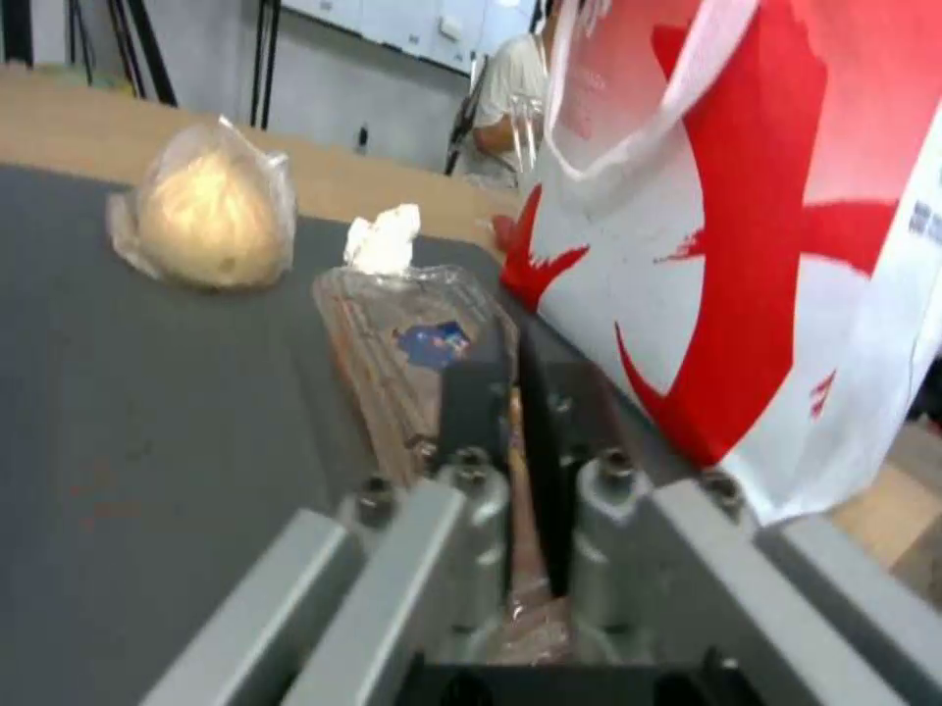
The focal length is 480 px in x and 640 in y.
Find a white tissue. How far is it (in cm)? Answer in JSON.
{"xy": [378, 248], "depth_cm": 33.3}
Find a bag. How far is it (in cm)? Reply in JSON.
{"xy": [727, 236], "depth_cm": 26.5}
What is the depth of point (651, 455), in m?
0.316
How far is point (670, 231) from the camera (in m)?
0.292
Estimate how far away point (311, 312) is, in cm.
31.4
